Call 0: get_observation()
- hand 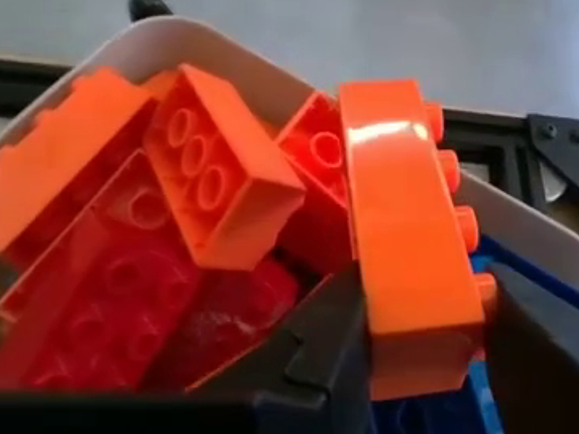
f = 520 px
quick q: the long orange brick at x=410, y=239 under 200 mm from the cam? Yes
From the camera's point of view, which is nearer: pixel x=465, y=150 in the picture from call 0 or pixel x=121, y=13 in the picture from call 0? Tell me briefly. Pretty sure it's pixel x=465, y=150 in the picture from call 0.
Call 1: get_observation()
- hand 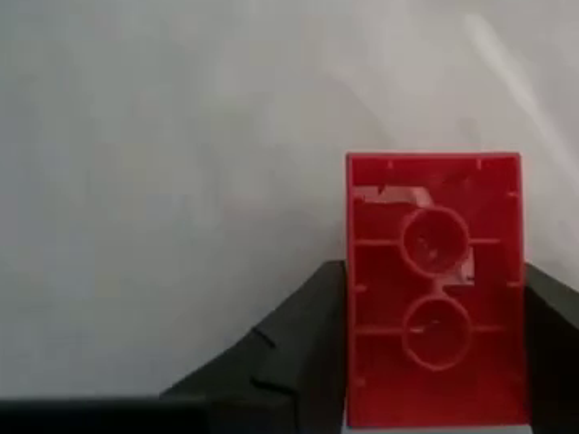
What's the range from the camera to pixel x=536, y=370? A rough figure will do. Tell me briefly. Around 84 mm.
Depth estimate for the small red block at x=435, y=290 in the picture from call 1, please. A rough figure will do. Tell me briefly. Maybe 93 mm.
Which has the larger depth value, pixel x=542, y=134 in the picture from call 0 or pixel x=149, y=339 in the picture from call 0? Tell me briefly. pixel x=542, y=134 in the picture from call 0
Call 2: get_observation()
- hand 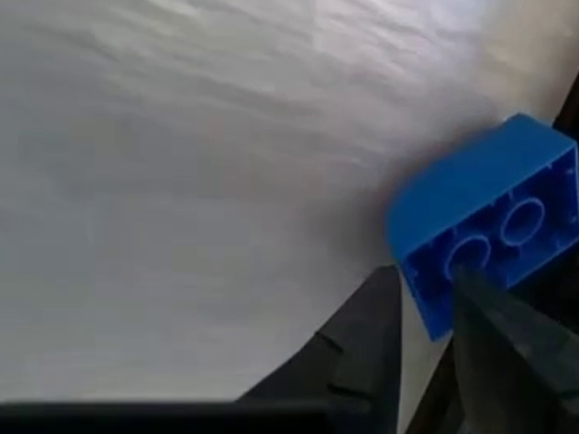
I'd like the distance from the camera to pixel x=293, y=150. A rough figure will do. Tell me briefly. I'd say 114 mm.
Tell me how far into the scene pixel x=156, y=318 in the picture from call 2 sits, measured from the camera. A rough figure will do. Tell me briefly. Roughly 125 mm from the viewpoint.
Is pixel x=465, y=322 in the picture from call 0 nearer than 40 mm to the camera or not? No
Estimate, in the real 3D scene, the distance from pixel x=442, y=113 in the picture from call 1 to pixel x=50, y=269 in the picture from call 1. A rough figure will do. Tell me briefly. Estimated: 102 mm.
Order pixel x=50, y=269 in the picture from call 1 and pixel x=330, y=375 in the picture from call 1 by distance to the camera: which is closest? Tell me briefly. Pixel x=330, y=375 in the picture from call 1, it seems.
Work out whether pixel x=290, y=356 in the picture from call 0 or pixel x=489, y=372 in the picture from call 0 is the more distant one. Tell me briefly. Pixel x=489, y=372 in the picture from call 0 is farther.
